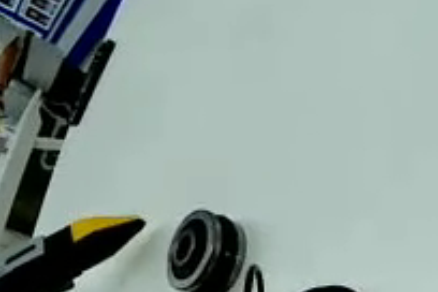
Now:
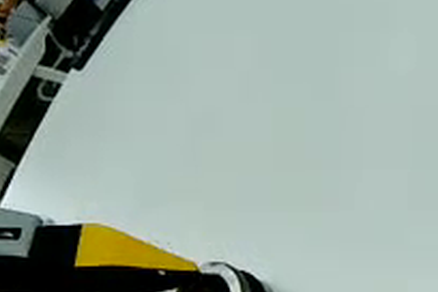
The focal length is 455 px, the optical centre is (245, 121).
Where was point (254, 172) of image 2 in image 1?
[223, 150]
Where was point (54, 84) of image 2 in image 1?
[54, 152]
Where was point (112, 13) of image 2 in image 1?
[96, 70]
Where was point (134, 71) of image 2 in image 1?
[124, 110]
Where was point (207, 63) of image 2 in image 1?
[180, 85]
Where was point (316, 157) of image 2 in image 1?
[262, 124]
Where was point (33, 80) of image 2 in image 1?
[35, 152]
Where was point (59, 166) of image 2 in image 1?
[74, 206]
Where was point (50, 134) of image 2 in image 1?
[58, 190]
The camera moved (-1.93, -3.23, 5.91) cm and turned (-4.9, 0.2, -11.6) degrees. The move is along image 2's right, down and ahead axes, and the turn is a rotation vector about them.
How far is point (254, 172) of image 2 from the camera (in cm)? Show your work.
Same point in image 1: (223, 150)
Lens distortion: small
Corrected for the turn = (223, 150) rotated by (4.9, -0.2, 11.6) degrees = (220, 106)
Parallax in y = 106 - 172 = -66 px
Pixels from centre = 106 - 121 = -15 px
Depth = (focal length · move down - pixels from centre · move ahead) / parallax = (455 · (-3.23) - (-15) · 5.91) / (-66) = (-1469.65 - (-88.65)) / (-66) = -1381 / (-66) = 20.9 cm
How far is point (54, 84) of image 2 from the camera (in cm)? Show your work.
Same point in image 1: (54, 152)
Lens distortion: too large to triangulate
Estimated depth ≈ 204.8 cm
